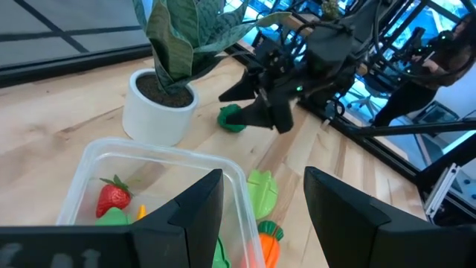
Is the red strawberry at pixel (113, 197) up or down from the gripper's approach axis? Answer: Move the gripper down.
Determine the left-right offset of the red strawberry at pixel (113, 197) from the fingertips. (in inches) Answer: Something like 5.4 inches left.
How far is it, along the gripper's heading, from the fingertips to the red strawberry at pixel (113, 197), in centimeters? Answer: 10.7 centimeters from the fingertips.
